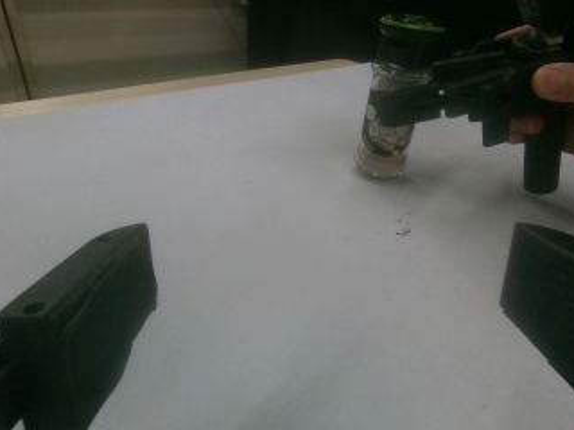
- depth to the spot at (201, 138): 13 in
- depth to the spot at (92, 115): 14 in
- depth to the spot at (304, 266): 9 in
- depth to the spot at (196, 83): 21 in
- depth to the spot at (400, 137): 11 in
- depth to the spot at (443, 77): 11 in
